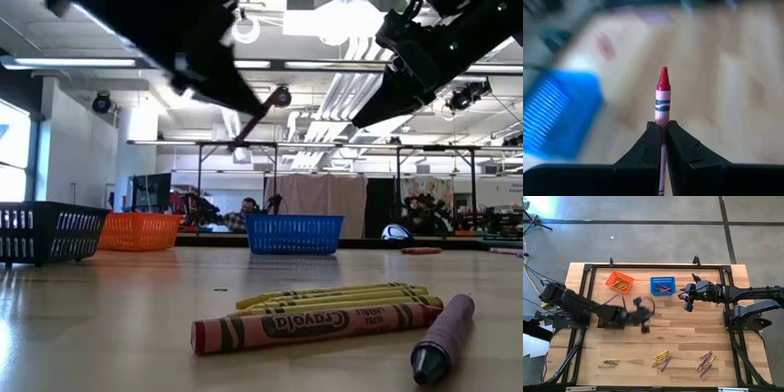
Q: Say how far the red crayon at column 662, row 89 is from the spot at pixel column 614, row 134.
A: That's roughly 8.5 in.
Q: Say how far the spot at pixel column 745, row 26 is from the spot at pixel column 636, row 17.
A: That's roughly 11.5 in.
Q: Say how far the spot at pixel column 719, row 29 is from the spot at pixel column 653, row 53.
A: That's roughly 6.1 in.
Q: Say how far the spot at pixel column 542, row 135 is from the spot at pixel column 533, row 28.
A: That's roughly 129.1 in.
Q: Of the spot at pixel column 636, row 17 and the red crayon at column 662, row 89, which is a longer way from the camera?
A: My answer is the spot at pixel column 636, row 17.
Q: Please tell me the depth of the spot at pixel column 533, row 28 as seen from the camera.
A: 109.9 in.
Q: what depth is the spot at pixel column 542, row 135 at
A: Its depth is about 12.1 in.
